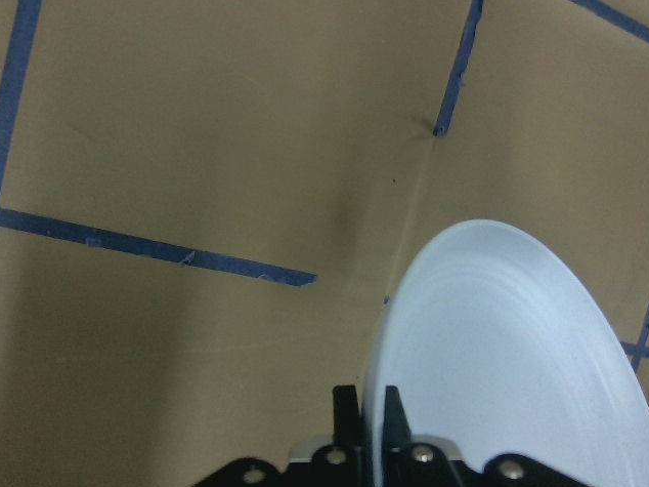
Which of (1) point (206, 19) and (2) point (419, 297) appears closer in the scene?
(2) point (419, 297)

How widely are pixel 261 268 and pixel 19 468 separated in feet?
0.587

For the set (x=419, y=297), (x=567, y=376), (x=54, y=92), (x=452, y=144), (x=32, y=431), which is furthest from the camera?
(x=452, y=144)

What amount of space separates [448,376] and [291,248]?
0.133 m

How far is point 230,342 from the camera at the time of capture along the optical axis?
0.969 feet

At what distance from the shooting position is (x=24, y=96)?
0.245 metres

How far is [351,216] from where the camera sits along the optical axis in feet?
1.004

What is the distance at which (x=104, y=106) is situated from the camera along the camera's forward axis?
25.6cm

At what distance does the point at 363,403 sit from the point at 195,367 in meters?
0.175

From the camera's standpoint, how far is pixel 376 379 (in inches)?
6.00

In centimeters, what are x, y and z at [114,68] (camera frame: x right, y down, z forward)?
(-11.3, -9.4, 25.5)

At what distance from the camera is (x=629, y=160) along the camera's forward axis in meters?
0.367

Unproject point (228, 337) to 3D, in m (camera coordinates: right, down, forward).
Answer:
(-0.059, 0.058, 0.294)

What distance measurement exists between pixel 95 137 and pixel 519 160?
274 mm

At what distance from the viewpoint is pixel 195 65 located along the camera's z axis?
26.6 centimetres

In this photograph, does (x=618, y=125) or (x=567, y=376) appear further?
(x=618, y=125)

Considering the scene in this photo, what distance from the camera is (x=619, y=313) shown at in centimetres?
38.9

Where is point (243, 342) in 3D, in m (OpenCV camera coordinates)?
(-0.051, 0.062, 0.297)

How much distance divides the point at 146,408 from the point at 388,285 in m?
0.170

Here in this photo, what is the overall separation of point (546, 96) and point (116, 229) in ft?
0.979

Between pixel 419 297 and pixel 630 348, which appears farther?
pixel 630 348

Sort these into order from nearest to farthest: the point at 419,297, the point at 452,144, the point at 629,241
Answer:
the point at 419,297
the point at 452,144
the point at 629,241

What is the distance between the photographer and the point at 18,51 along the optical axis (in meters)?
0.241
